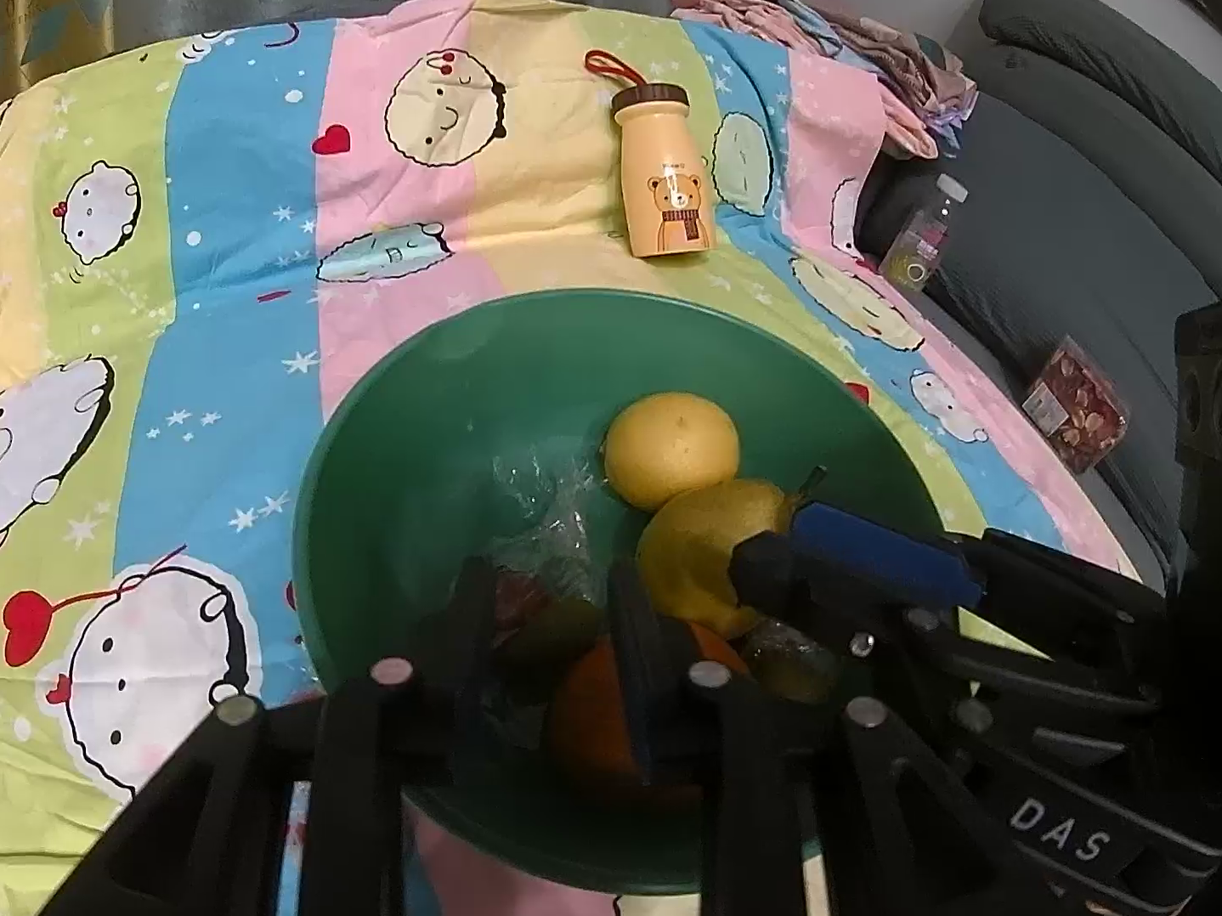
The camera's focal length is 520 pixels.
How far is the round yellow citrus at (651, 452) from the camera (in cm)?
21.3
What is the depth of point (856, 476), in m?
0.18
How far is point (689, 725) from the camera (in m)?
0.07
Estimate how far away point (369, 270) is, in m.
0.35
